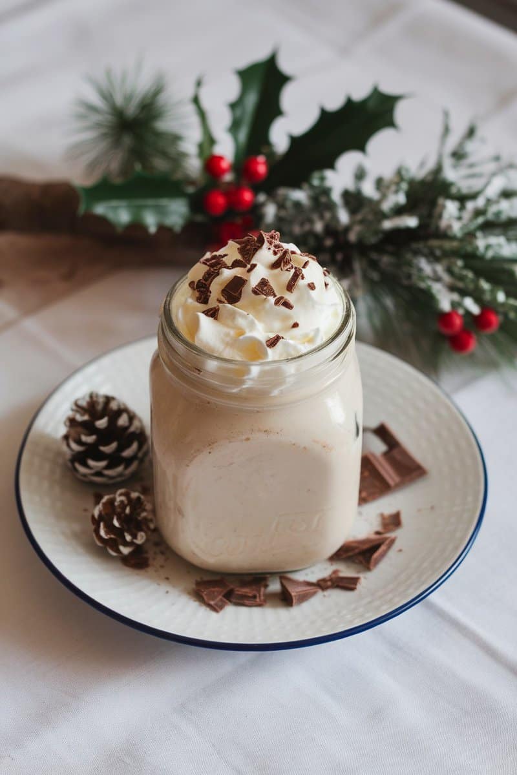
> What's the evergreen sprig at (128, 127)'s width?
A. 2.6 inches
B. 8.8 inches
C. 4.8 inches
A
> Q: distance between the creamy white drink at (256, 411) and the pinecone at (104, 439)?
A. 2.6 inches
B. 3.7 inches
B
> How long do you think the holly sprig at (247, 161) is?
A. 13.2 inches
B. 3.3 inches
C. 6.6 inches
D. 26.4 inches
C
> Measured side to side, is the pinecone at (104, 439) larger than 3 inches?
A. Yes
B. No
B
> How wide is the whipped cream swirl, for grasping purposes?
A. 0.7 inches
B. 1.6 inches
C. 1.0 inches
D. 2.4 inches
D
